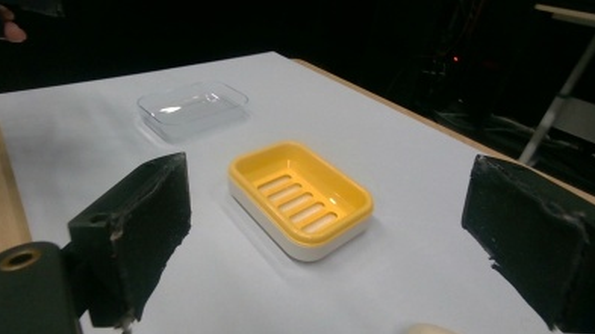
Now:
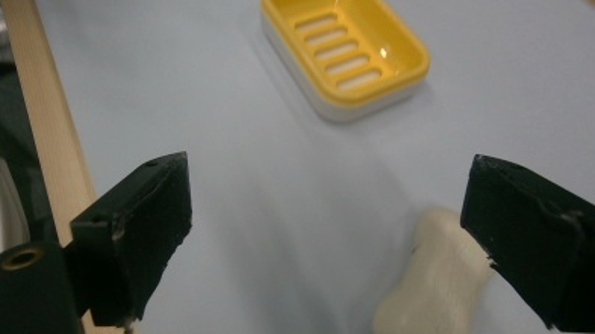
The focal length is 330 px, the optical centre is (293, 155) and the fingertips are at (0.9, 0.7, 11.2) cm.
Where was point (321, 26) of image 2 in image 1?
[280, 185]
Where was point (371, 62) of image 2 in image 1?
[326, 208]
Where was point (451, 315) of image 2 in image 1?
out of view
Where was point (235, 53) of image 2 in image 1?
[208, 216]
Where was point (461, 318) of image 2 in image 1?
out of view
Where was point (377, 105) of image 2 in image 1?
[340, 241]
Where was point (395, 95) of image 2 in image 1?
[353, 231]
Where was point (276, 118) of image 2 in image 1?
[253, 268]
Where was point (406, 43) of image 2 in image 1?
[350, 187]
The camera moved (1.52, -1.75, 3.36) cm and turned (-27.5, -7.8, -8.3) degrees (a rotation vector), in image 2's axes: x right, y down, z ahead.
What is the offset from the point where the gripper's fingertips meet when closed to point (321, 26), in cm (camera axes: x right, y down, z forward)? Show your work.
In image 1: (280, 185)
Lens distortion: small
With the camera's turn undone = (280, 185) rotated by (27.5, 7.8, 8.3) degrees = (334, 21)
Disparity in x = 334 - 321 = 13 px
Pixels from centre = 334 - 293 = 41 px
Depth = (focal length * move right - pixels from centre * move ahead) / disparity = (330 * 1.52 - 41 * 3.36) / 13 = (501.6 - 137.76) / 13 = 363.84 / 13 = 28.0 cm
Right of the camera = (x - centre x) * depth / focal length = (321 - 293) * 28.0 / 330 = 2.4 cm
Down from the camera = (y - centre y) * depth / focal length = (26 - 155) * 28.0 / 330 = -10.9 cm
From the fingertips = (right, down, depth) - fingertips = (2.4, -10.9, 28.0) - (0.9, 0.7, 11.2) = (1.5, -11.6, 16.8) cm
Between the fingers? no
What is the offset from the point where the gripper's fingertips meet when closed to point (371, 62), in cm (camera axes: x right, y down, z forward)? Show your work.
In image 1: (326, 208)
Lens distortion: small, but the parallax is too slight for a reliable depth
Depth ~ 27.1 cm
Right of the camera = (x - centre x) * depth / focal length = (371 - 293) * 27.1 / 330 = 6.4 cm
Down from the camera = (y - centre y) * depth / focal length = (62 - 155) * 27.1 / 330 = -7.6 cm
From the fingertips = (right, down, depth) - fingertips = (6.4, -7.6, 27.1) - (0.9, 0.7, 11.2) = (5.5, -8.3, 15.9) cm
Between the fingers? no
